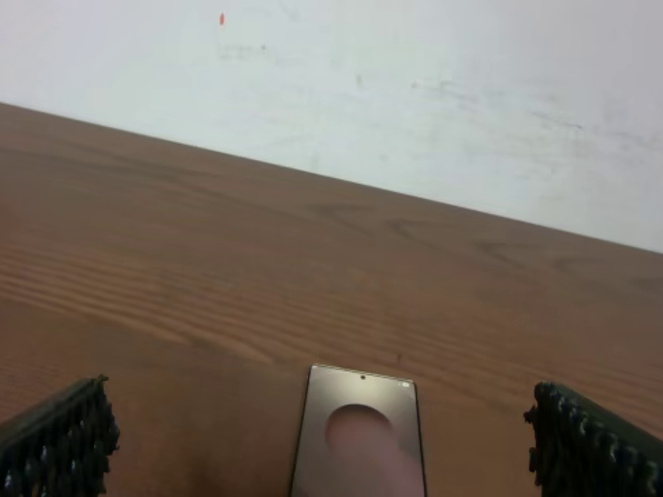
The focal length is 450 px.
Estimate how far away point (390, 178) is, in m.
0.611
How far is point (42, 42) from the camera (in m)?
0.557
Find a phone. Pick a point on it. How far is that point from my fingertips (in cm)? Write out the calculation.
Where the fingertips would meet: pixel (329, 408), depth ≈ 9.5 cm
Phone: pixel (359, 447), depth ≈ 27.1 cm
Ahead = object depth − fingertip depth = 27.1 − 9.5 = 17.6 cm
Right of the fingertips ≈ 1.7 cm
Down from the fingertips ≈ 8.6 cm
Straight-line distance = √(ahead² + right² + down²) = √(17.6² + 1.7² + 8.6²) = 19.7 cm
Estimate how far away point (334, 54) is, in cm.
53.3
